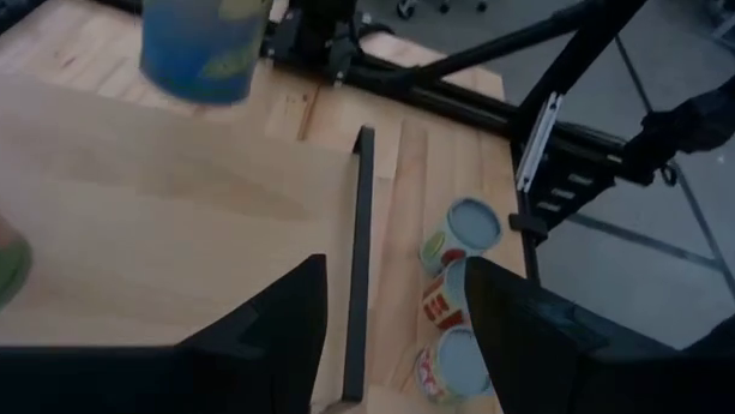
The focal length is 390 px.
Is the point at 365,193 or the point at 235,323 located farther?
the point at 365,193

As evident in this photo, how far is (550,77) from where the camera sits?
0.577 m

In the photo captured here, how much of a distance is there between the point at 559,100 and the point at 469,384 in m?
0.452

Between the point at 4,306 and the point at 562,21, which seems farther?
the point at 562,21

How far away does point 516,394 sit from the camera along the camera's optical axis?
79 mm

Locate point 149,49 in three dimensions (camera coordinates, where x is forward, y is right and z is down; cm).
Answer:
(21.3, -12.1, -8.7)

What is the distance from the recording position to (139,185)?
265 millimetres

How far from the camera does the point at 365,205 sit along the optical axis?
269 millimetres

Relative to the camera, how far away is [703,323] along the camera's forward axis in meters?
1.776

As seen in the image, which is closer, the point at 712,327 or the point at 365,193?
the point at 365,193

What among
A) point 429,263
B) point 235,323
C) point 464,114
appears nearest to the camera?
point 235,323

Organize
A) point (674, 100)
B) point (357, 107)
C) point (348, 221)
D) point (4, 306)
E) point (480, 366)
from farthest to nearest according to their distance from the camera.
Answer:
point (674, 100) → point (357, 107) → point (480, 366) → point (348, 221) → point (4, 306)

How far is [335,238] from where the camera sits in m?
0.286

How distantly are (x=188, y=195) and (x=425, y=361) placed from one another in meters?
0.265

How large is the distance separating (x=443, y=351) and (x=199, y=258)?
0.236 metres

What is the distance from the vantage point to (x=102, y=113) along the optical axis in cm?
28.9

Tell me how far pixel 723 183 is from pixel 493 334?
11.108 ft

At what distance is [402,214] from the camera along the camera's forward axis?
512 mm

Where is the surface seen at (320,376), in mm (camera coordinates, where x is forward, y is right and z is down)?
(230, -28, 101)

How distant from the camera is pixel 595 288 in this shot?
1.707 meters

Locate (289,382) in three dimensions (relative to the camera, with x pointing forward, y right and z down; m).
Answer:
(0.069, -0.014, 0.031)

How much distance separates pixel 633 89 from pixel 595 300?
2123mm

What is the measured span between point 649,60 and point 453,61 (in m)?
3.700
